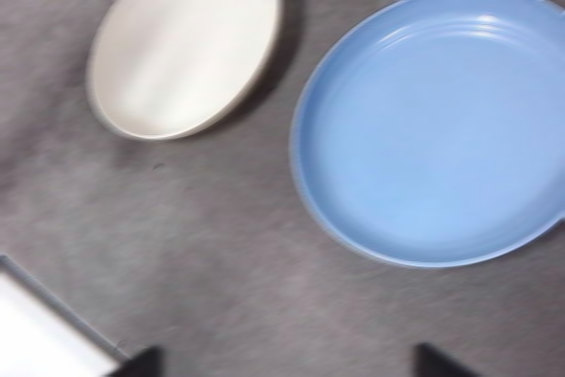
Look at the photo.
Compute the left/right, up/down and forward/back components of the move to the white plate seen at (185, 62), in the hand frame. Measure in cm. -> left: 9.4, up: 7.4, forward: 36.0
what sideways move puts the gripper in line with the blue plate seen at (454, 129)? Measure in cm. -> right: 11.5
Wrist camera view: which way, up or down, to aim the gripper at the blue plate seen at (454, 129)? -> up
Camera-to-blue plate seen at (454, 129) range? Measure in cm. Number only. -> 32.6
